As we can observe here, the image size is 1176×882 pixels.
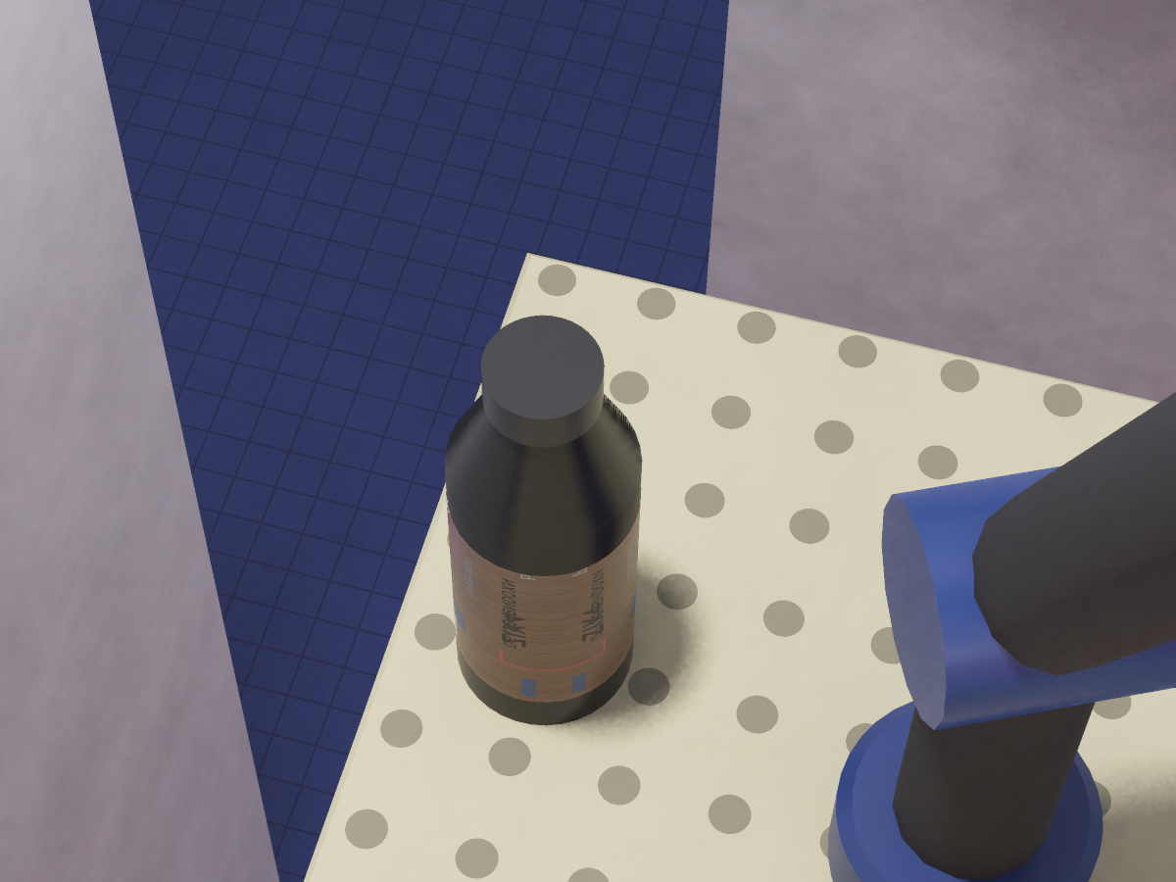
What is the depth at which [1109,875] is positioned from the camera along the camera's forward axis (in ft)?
2.572

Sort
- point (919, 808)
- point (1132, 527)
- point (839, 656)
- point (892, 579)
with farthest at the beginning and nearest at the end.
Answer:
point (839, 656) > point (919, 808) > point (892, 579) > point (1132, 527)

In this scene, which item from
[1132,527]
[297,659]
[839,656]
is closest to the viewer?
[1132,527]

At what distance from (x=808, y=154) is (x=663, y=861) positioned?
2.216 feet

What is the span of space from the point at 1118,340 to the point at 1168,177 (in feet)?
0.459

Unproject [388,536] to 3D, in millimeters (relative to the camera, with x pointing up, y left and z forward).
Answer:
(-63, 132, 1884)

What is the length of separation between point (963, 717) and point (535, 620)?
150 millimetres

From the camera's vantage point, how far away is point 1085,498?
0.529 metres

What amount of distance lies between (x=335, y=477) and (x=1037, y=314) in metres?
0.604

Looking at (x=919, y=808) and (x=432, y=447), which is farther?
(x=432, y=447)

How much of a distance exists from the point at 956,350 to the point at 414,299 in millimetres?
571

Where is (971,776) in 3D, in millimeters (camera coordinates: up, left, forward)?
(-82, -93, 695)

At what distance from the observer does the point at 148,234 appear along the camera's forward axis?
200.8 cm

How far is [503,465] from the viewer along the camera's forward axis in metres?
0.706

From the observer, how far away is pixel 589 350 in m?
0.694

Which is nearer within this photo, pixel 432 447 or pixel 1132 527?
pixel 1132 527

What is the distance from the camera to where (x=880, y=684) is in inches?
32.02

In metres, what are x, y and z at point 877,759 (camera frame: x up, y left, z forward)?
(-0.085, -0.077, 0.763)

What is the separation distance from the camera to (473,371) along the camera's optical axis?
195.1cm

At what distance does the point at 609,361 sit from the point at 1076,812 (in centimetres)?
20.8

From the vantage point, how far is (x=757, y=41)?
52.83 inches

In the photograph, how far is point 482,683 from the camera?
2.619 feet

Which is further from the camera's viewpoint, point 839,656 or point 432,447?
point 432,447
